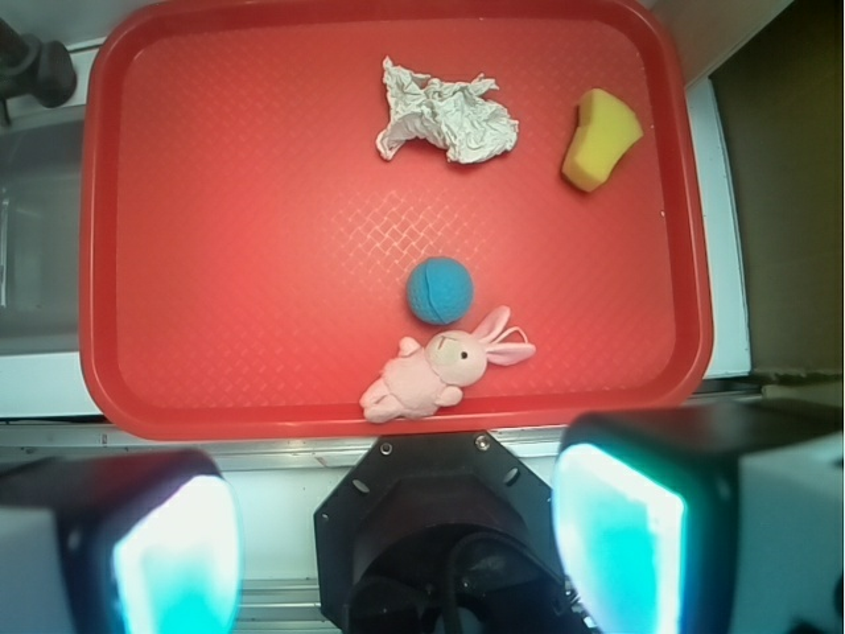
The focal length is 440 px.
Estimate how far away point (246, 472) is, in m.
0.277
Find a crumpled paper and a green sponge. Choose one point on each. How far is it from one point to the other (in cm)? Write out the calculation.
Crumpled paper: pixel (441, 118), depth ≈ 26.5 cm
Green sponge: pixel (600, 139), depth ≈ 26.7 cm
Offset across the image ≈ 10.1 cm
Depth offset = 26.7 − 26.5 = 0.2 cm
Distance = √(offset across the image² + depth offset²) = √(10.1² + 0.2²) = 10.1 cm
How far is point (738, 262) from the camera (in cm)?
29.6
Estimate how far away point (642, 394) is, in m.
0.279
